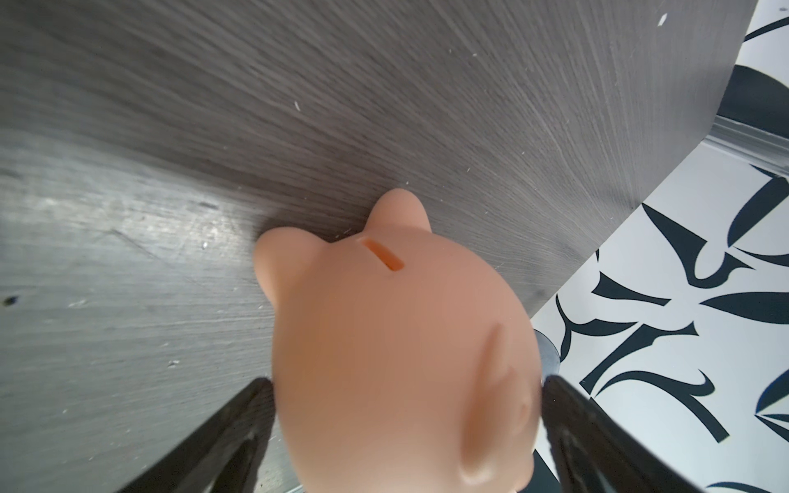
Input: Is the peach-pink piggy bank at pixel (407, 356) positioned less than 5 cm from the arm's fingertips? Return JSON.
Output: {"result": true}
